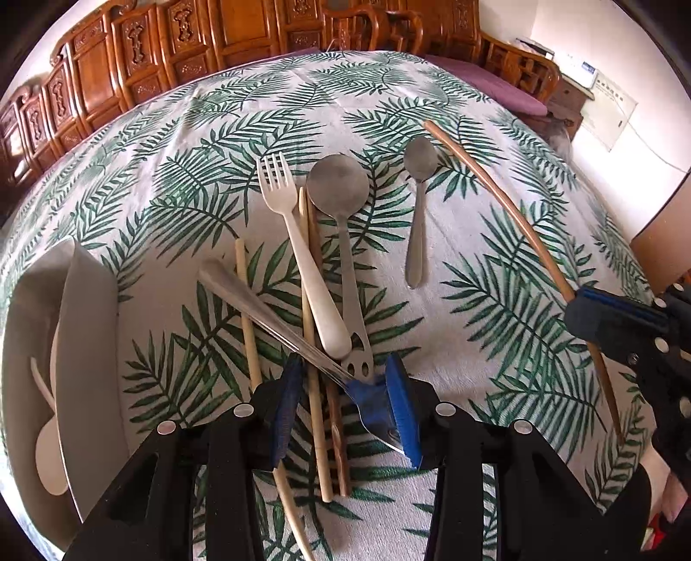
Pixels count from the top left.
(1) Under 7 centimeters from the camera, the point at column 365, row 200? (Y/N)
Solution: N
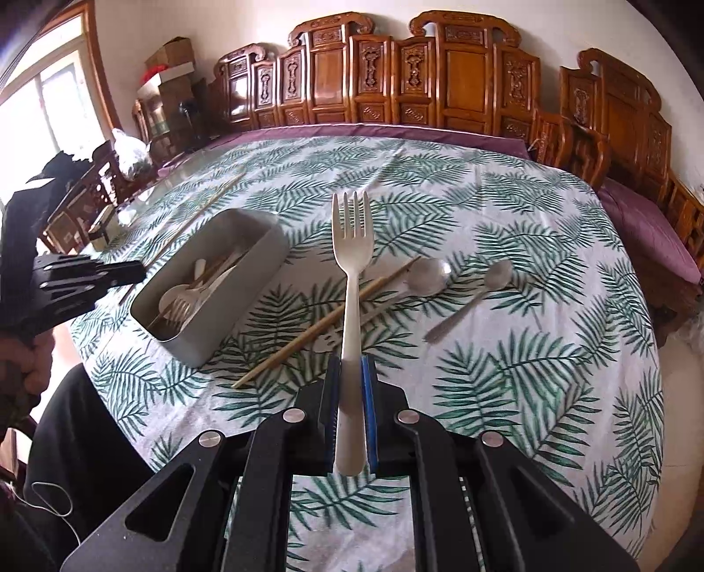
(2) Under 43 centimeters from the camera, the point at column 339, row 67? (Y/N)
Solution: N
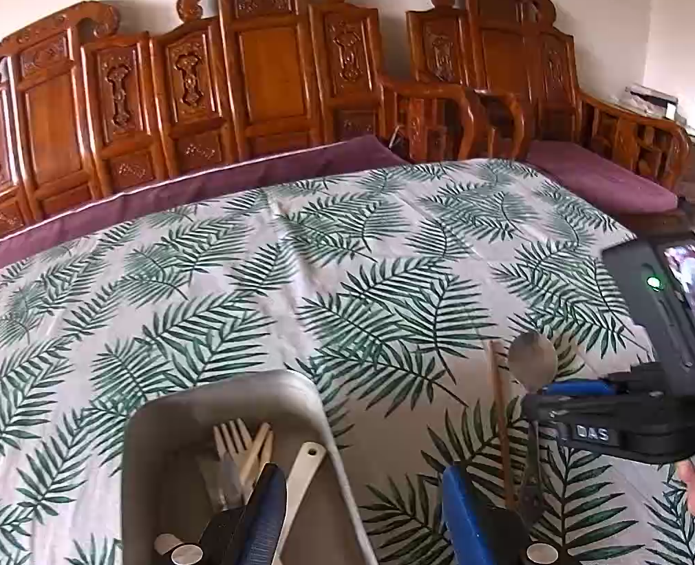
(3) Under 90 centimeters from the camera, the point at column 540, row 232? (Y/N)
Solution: Y
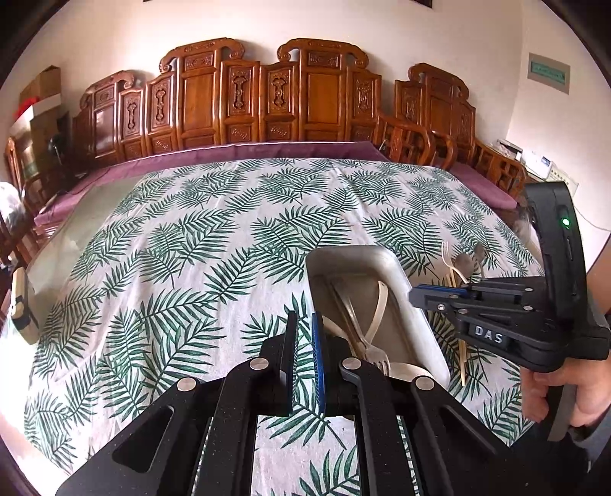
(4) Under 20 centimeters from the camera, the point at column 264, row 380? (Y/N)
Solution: Y
